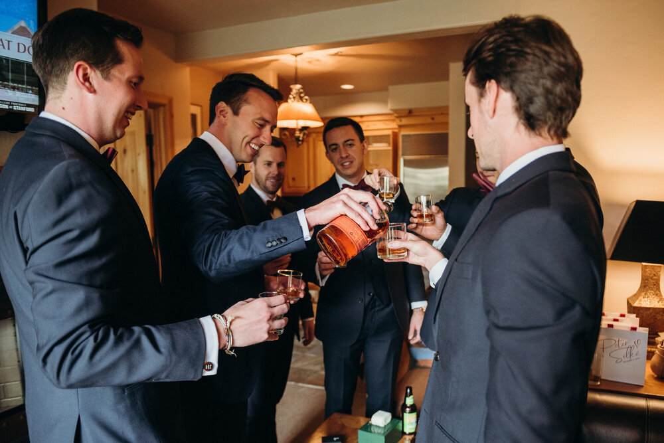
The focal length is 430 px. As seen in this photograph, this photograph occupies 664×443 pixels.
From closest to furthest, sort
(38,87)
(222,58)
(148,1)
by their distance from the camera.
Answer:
1. (38,87)
2. (148,1)
3. (222,58)

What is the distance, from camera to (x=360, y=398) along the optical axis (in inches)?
134

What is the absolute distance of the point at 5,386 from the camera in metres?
1.96

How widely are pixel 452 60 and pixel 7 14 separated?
14.0 ft

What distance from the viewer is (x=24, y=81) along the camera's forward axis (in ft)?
6.64

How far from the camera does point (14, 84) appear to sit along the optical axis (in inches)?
77.5

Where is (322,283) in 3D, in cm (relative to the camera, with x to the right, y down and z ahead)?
(-5, 33, 231)

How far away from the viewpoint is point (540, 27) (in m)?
0.87

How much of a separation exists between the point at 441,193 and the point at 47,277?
6.01 meters

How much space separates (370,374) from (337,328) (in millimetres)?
330

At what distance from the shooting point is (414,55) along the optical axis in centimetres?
473

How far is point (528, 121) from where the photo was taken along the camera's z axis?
34.4 inches

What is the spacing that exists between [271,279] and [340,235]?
0.45m

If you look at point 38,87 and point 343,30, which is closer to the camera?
point 38,87

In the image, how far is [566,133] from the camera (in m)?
0.92

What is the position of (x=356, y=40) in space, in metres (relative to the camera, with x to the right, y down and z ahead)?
(0.20, -1.50, 3.57)

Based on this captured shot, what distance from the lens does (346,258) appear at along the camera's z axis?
1278 mm

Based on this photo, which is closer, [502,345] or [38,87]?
[502,345]

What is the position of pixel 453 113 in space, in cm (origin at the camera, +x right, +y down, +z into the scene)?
(137, -122, 488)

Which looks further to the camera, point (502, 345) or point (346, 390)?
point (346, 390)

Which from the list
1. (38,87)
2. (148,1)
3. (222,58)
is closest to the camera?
(38,87)

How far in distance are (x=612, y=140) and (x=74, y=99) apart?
282 centimetres

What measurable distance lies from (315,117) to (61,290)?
377 cm
